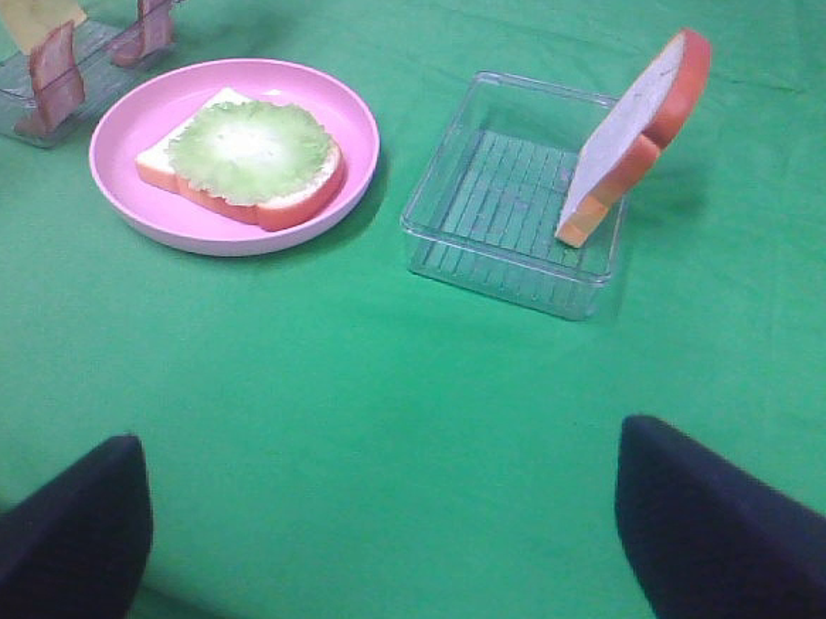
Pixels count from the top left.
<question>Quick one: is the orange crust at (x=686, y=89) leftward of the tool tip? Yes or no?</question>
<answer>No</answer>
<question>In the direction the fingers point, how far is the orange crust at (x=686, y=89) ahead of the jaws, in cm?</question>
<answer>Estimated 31.9 cm.</answer>
